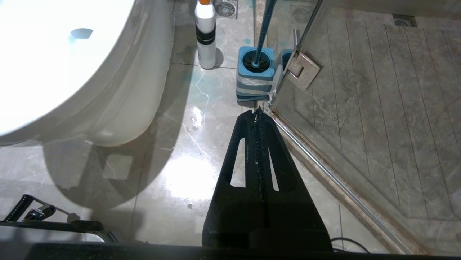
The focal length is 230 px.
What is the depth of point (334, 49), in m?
0.41
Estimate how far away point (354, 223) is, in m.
0.65
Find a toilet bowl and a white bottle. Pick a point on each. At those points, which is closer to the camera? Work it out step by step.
Toilet bowl: pixel (112, 79), depth ≈ 41.1 cm
White bottle: pixel (205, 14), depth ≈ 61.5 cm
Comparison: 41.1 < 61.5
Closer to the camera: toilet bowl
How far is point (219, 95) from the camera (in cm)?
78.5
